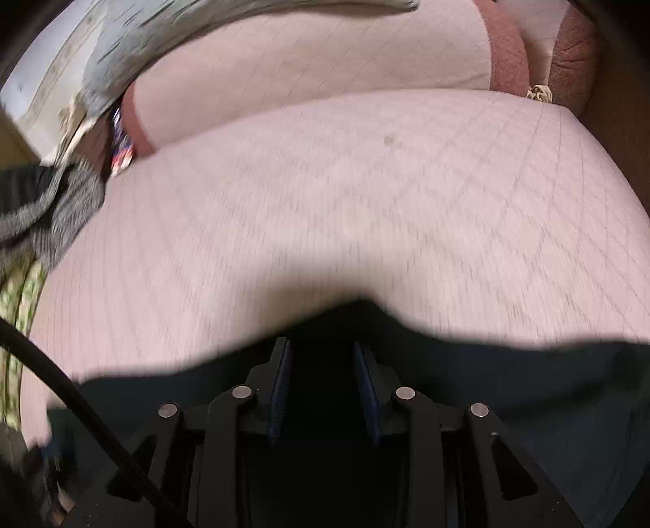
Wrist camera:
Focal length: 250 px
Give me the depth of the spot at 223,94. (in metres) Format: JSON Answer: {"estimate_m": 0.30}
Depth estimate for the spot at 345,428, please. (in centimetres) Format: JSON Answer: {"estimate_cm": 10}
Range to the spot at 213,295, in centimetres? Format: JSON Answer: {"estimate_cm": 16}
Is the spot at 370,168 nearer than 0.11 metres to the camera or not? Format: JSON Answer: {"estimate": false}
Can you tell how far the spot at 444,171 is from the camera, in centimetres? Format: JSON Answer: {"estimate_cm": 16}
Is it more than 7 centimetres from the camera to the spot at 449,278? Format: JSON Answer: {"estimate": true}
